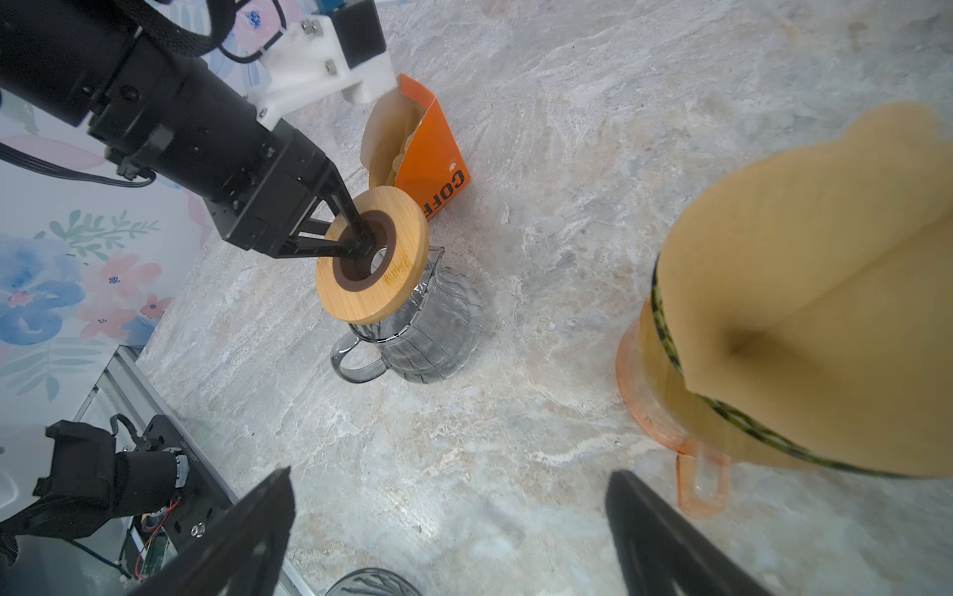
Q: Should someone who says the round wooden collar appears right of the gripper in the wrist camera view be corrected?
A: Yes
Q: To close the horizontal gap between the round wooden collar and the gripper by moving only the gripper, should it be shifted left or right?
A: Left
